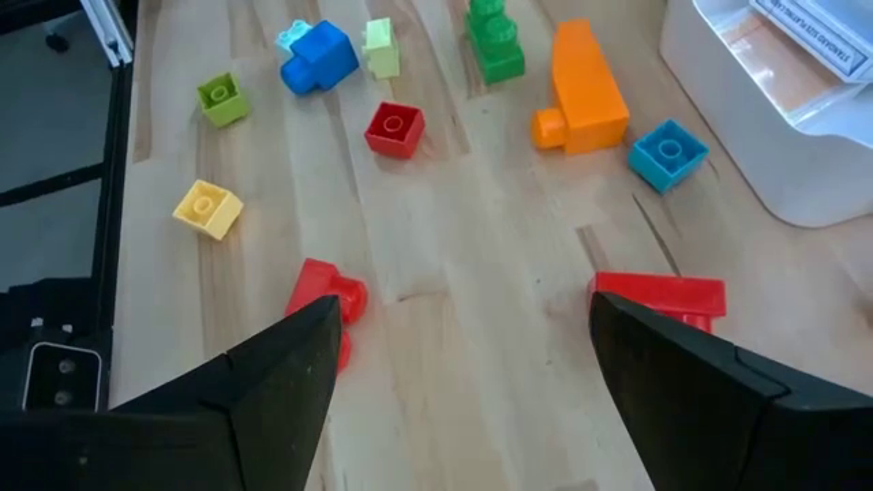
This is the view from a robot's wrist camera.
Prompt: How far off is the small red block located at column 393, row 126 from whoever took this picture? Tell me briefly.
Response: Looks like 322 mm.

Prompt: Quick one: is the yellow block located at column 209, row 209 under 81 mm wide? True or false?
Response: true

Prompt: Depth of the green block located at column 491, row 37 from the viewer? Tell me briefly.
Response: About 318 mm from the camera.

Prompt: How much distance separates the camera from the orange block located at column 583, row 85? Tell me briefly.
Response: Depth: 292 mm.

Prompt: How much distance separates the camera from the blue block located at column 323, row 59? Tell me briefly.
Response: Its depth is about 346 mm.

